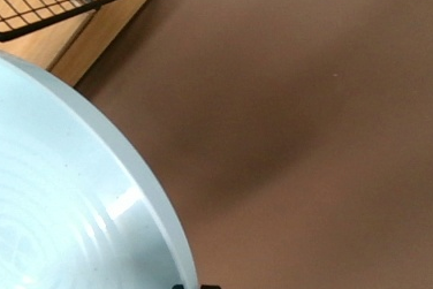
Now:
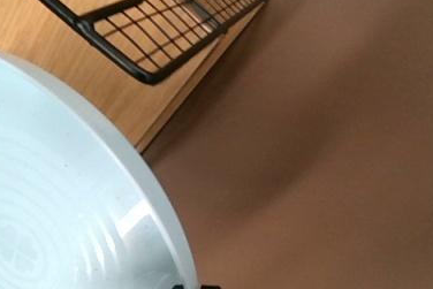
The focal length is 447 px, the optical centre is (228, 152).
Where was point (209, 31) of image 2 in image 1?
[77, 5]
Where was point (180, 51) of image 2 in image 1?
[39, 18]
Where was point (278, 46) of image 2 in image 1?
[172, 27]
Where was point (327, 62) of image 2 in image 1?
[214, 44]
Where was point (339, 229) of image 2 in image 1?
[226, 194]
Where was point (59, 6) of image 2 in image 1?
out of view
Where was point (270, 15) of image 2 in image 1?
out of view
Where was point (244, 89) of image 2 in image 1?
[143, 63]
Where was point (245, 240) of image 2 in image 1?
hidden
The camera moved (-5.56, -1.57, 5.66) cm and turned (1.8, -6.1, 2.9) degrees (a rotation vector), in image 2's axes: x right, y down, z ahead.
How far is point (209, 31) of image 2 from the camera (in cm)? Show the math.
Same point in image 1: (77, 5)
Lens distortion: small
Corrected for the turn = (77, 5) rotated by (-1.8, 6.1, -2.9) degrees = (123, 31)
Disparity in x = 123 − 209 = -86 px
Pixels from centre = 123 − 228 = -105 px
Depth = (focal length × move right − pixels from centre × move ahead) ÷ disparity = (447 × (-5.56) − (-105) × 5.66) ÷ (-86) = (-2485.32 − (-594.3)) ÷ (-86) = -1891.02 ÷ (-86) = 22.0 cm
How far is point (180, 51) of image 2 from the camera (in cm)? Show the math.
Same point in image 1: (39, 18)
Lens distortion: small
Corrected for the turn = (39, 18) rotated by (-1.8, 6.1, -2.9) degrees = (88, 46)
Disparity in x = 88 − 180 = -92 px
Pixels from centre = 88 − 228 = -140 px
Depth = (focal length × move right − pixels from centre × move ahead) ÷ disparity = (447 × (-5.56) − (-140) × 5.66) ÷ (-92) = (-2485.32 − (-792.4)) ÷ (-92) = -1692.92 ÷ (-92) = 18.4 cm
